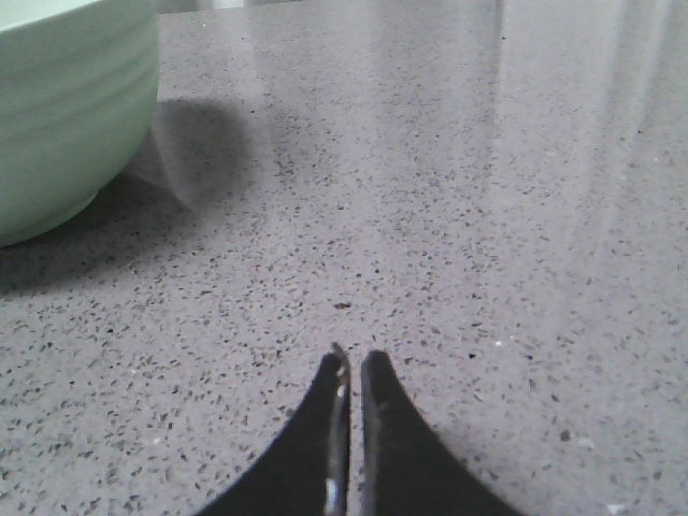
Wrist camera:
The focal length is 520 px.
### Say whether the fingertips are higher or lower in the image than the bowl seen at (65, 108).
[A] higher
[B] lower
B

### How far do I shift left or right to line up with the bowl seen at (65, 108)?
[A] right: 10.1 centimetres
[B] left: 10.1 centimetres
B

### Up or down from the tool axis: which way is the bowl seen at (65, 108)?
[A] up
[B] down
A

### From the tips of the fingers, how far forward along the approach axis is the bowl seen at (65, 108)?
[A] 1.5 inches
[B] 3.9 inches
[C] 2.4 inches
B

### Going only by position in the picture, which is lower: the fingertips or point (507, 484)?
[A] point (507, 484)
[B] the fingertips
A

